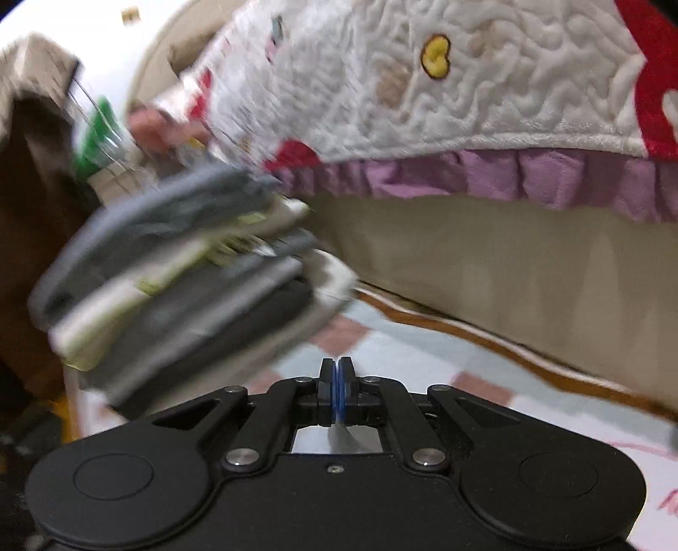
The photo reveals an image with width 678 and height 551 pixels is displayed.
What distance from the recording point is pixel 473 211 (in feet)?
0.871

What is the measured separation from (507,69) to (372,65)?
0.135 meters

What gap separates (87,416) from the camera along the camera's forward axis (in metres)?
0.400

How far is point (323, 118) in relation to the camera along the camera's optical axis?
34.4 centimetres

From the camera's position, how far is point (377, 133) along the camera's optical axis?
28.5 centimetres

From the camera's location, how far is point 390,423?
2.92 inches

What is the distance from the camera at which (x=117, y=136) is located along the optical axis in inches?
25.58

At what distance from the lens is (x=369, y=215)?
400 millimetres

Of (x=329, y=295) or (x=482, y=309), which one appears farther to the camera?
(x=329, y=295)

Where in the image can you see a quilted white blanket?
(487, 84)

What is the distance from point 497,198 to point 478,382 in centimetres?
17.9

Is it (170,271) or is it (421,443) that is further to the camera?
(170,271)

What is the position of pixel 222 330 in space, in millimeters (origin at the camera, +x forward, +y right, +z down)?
(369, -136, 39)

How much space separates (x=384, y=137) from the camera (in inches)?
11.04

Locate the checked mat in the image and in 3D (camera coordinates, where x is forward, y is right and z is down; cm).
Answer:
(381, 352), at (37.8, 5.5, 6.4)

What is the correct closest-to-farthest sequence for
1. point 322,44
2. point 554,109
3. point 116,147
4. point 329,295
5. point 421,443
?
1. point 421,443
2. point 554,109
3. point 322,44
4. point 329,295
5. point 116,147

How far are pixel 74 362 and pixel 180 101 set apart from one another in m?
0.762

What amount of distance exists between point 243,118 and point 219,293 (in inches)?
13.82

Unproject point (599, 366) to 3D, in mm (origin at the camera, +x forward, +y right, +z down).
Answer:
(215, 244, 63)
